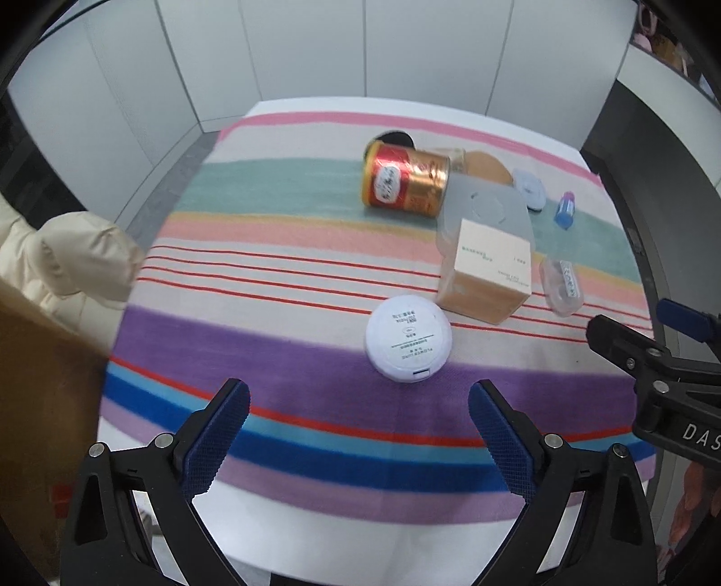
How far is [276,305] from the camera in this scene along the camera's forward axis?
0.194 meters

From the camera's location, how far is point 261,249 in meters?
0.214

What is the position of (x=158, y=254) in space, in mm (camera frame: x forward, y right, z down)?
(216, -196, -49)

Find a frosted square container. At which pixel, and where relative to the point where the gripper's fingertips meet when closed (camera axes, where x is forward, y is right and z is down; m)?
[489,212], offset (0.065, 0.105, -0.108)

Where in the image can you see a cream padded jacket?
(68, 262)

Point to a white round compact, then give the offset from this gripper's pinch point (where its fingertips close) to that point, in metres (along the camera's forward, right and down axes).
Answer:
(408,339), offset (0.034, 0.031, -0.013)

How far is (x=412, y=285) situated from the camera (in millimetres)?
198

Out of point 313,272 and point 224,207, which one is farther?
point 224,207

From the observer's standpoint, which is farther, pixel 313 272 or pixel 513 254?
pixel 313 272

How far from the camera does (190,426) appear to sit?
0.233 ft

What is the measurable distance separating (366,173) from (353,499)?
0.221 metres

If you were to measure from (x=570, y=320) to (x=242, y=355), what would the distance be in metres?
0.261

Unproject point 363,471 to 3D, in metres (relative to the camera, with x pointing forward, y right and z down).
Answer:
(0.148, 0.003, 0.103)

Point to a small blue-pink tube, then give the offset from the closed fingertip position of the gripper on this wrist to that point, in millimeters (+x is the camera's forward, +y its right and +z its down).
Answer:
[564, 211], offset (82, 211, -130)

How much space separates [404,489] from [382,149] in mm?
235

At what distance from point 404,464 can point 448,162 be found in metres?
0.212

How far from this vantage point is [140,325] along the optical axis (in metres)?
0.188

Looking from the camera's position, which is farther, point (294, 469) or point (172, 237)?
point (172, 237)

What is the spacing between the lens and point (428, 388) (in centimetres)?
16.8

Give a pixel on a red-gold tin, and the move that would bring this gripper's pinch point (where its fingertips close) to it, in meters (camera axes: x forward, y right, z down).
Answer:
[406,180], offset (0.053, 0.035, -0.123)

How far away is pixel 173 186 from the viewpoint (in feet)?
3.065

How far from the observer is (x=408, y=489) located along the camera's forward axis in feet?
0.466

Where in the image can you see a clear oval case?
(561, 285)
